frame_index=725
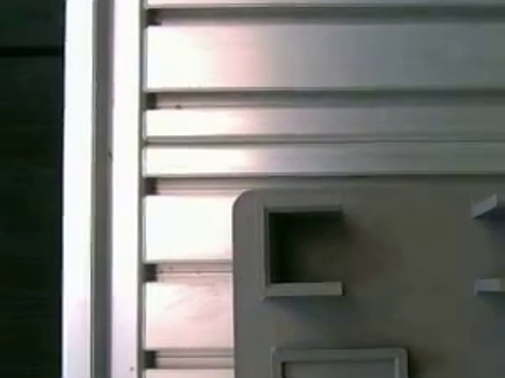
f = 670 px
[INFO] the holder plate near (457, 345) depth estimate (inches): 11.1
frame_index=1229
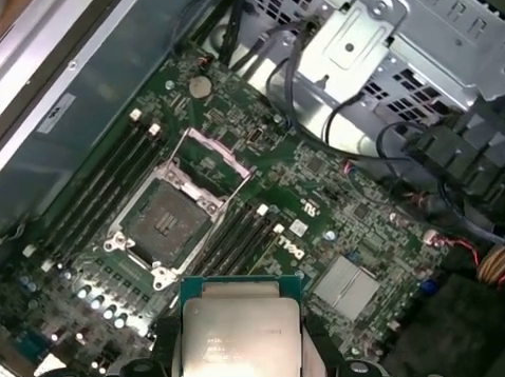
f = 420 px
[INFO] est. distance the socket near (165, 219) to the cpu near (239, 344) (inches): 8.9
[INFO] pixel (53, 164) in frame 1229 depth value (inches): 12.1
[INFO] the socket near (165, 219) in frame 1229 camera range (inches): 14.4
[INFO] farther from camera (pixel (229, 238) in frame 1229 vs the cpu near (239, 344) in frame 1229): pixel (229, 238) in frame 1229
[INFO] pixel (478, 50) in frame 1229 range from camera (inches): 12.0
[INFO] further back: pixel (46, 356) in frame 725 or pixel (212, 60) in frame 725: pixel (46, 356) in frame 725
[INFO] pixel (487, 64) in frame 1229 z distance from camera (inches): 11.7
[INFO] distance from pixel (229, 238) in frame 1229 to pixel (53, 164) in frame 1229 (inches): 6.2
